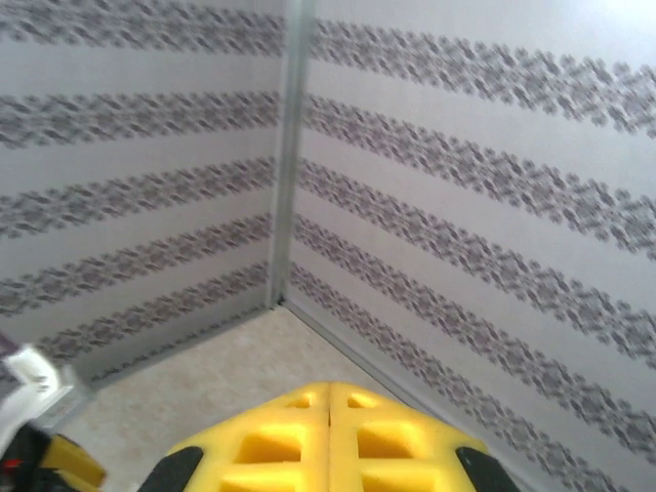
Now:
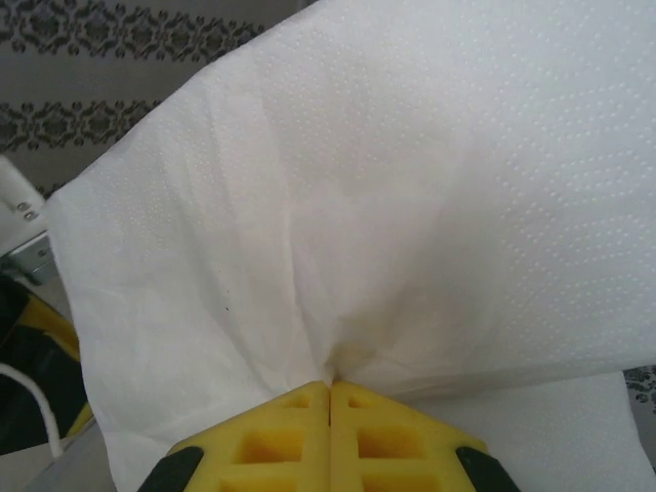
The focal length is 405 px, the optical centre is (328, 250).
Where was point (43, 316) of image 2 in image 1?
[62, 457]
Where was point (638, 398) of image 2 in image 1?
[650, 463]
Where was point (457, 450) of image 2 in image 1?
on the gripper
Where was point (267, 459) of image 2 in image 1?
on the gripper
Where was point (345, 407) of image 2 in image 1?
on the gripper
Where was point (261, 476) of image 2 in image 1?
on the gripper
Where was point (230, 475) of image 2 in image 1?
on the gripper
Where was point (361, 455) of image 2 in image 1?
on the gripper
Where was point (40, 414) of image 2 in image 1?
out of view
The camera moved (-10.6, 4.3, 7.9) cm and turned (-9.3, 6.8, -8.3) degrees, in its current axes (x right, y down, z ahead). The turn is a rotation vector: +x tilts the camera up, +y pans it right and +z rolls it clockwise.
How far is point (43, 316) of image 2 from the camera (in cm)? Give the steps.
Match in image 1: (62, 457)
Lens distortion: small
Corrected for the turn = (62, 457) rotated by (9.3, -6.8, 8.3) degrees = (-17, 351)
Disparity in x = -17 - 43 = -60 px
Pixels from centre = -17 - 328 = -345 px
Depth = (focal length * move right - pixels from centre * move ahead) / disparity = (405 * (-10.6) - (-345) * 7.9) / (-60) = (-4293 - (-2725.5)) / (-60) = -1567.5 / (-60) = 26.1 cm
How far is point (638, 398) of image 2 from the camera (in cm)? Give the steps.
Match in image 1: (650, 463)
Lens distortion: small
Corrected for the turn = (650, 463) rotated by (9.3, -6.8, 8.3) degrees = (535, 407)
Disparity in x = 535 - 638 = -103 px
Pixels from centre = 535 - 328 = 207 px
Depth = (focal length * move right - pixels from centre * move ahead) / disparity = (405 * (-10.6) - 207 * 7.9) / (-103) = (-4293 - 1635.3) / (-103) = -5928.3 / (-103) = 57.6 cm
